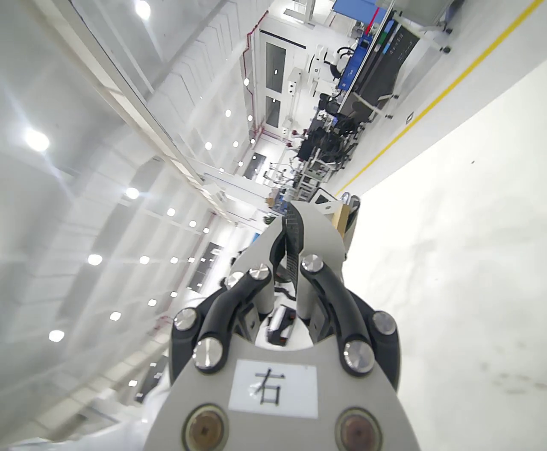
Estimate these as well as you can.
the point at (440, 19) or the point at (192, 244) farther away - The point at (192, 244).
direct distance the point at (427, 300)–the point at (456, 8) - 3.27 metres.
depth margin the point at (199, 226) over the point at (427, 300) - 6.11 metres.
estimated depth of the point at (231, 251) - 6.39 metres.
the point at (199, 226) to the point at (192, 244) dist - 0.58 metres.
range to the point at (186, 244) - 6.07 metres.
